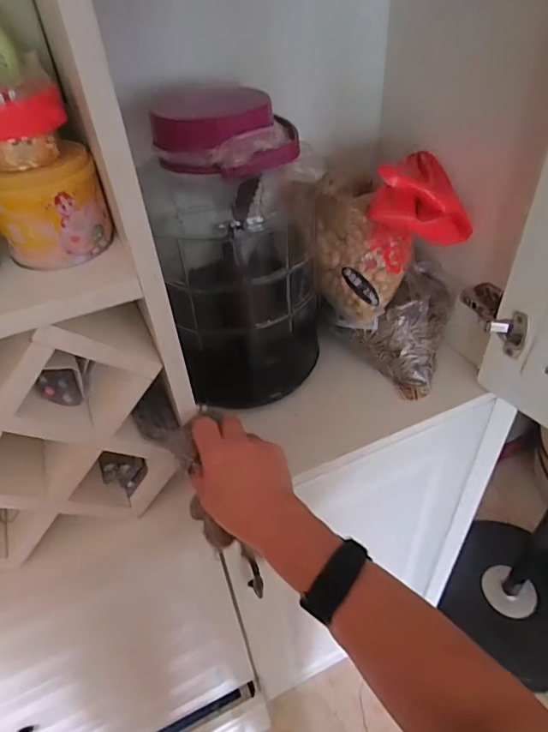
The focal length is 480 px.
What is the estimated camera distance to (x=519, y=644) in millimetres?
1213

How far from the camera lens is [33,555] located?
50.5 centimetres

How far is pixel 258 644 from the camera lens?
3.818ft

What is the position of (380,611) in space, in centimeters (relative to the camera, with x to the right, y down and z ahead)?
(7.6, 17.4, 34.2)

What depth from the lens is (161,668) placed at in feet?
2.667

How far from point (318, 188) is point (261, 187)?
0.248 feet

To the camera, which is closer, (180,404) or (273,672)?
(180,404)

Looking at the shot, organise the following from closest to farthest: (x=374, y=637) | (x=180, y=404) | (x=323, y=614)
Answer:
1. (x=374, y=637)
2. (x=323, y=614)
3. (x=180, y=404)

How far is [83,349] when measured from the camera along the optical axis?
0.389 m

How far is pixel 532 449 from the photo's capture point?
5.064 feet

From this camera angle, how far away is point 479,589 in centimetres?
128.1

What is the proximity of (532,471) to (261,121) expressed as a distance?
4.896 feet

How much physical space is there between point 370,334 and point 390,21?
1.307 ft

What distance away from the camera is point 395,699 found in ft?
1.112

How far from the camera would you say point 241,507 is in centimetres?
41.2

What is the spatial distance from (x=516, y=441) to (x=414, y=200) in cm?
127.7

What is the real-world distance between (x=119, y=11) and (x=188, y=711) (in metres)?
1.120

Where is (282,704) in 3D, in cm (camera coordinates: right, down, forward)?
(2.2, 81.1, 115.6)

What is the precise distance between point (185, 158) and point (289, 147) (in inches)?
4.08

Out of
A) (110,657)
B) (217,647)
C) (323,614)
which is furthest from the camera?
(217,647)

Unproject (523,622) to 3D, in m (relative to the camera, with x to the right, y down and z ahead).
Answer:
(0.638, 0.656, 1.233)

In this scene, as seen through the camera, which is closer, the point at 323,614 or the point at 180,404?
the point at 323,614

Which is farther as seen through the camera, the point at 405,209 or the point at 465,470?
the point at 465,470
